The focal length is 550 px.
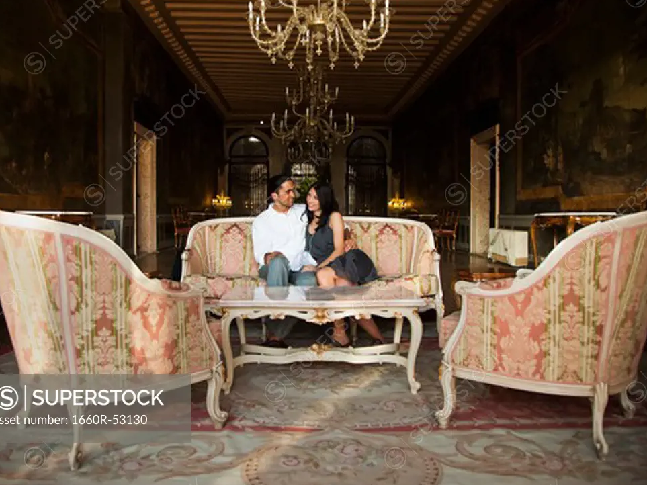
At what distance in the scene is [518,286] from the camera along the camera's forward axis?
2.36m

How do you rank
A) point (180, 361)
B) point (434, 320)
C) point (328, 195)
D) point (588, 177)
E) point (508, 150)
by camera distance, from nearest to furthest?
point (180, 361)
point (328, 195)
point (434, 320)
point (588, 177)
point (508, 150)

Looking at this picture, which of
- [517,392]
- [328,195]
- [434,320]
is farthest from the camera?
[434,320]

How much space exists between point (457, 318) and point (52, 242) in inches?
77.4

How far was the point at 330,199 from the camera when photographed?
4125 millimetres

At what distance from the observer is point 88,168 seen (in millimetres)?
8067

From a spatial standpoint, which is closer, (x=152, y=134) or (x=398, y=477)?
(x=398, y=477)

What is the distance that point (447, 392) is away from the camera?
2.55m

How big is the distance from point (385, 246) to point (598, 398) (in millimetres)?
2609

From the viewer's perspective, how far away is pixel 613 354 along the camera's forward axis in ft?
7.64

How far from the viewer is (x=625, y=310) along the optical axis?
2.30 m

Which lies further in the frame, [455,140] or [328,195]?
[455,140]

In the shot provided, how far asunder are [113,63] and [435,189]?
27.3 feet

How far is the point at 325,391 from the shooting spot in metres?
3.05

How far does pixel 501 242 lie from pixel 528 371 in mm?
7077

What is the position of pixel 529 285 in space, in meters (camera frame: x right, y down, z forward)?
(0.88, 0.18, 2.33)

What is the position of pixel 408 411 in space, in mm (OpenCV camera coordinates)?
(422, 843, 2728)

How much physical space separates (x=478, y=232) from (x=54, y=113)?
8119 millimetres

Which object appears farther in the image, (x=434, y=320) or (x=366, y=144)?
(x=366, y=144)

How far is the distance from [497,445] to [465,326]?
53cm

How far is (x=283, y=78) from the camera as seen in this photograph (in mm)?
13829

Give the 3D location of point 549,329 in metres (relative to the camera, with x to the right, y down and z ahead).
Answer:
(0.96, 0.37, 2.32)

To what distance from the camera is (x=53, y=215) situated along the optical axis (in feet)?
19.0
